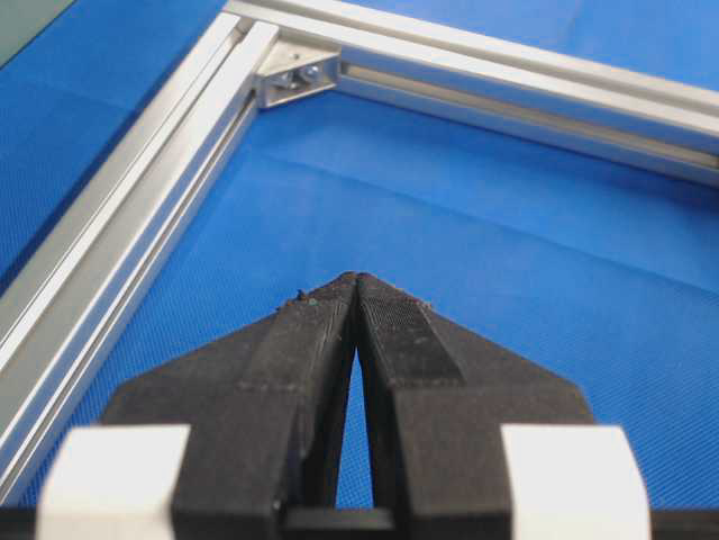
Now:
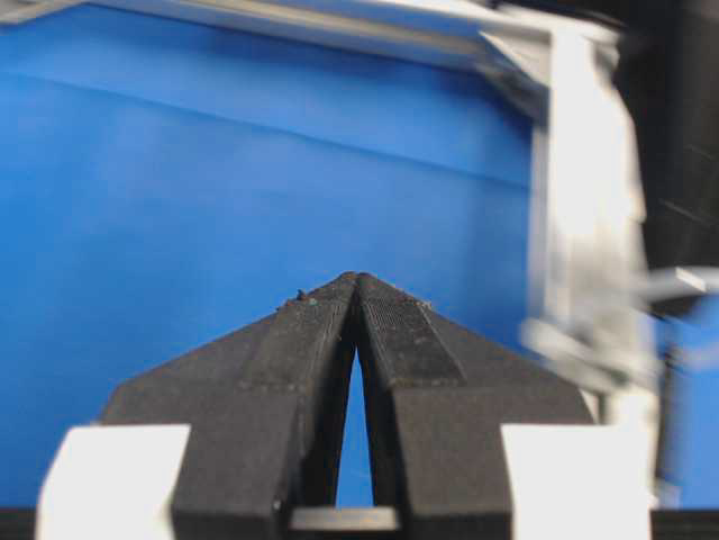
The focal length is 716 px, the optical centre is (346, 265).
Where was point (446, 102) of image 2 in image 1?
[681, 214]
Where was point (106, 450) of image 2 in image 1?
on the gripper
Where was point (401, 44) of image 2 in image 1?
[638, 151]
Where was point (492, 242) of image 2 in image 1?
out of view
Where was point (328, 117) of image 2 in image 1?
[563, 220]
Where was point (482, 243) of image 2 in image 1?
out of view
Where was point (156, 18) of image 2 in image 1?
[392, 107]
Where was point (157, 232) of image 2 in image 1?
hidden
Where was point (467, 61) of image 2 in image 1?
[705, 173]
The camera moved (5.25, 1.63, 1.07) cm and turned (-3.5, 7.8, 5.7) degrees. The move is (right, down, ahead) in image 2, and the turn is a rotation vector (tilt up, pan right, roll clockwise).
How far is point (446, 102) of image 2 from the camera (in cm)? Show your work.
Match in image 1: (681, 214)
Lens distortion: small
With the camera's turn undone = (681, 214) rotated by (3.5, -7.8, -5.7) degrees = (562, 147)
Disparity in x = 562 - 446 = 116 px
Pixels from centre = 562 - 346 = 216 px
Depth = (focal length * move right - pixels from centre * move ahead) / disparity = (716 * 5.25 - 216 * 1.07) / 116 = (3759 - 231.12) / 116 = 3527.88 / 116 = 30.4 cm
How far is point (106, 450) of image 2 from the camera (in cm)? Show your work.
Match in image 1: it moves with the camera, so can't triangulate
Estimated depth ≈ 6.7 cm
